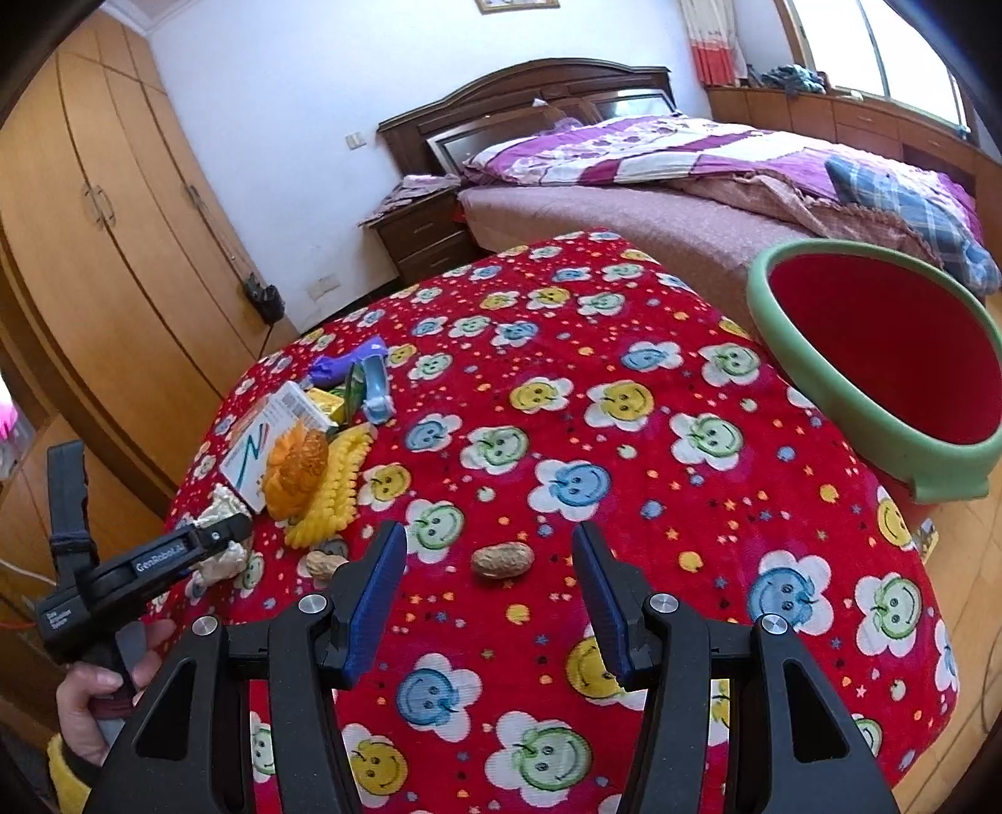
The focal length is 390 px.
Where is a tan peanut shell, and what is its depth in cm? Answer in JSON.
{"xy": [503, 560], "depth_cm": 15.4}
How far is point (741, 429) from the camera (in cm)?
16.3
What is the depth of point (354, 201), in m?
1.68
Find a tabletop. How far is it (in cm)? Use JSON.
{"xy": [564, 350], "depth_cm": 25.8}
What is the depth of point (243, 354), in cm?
112.2
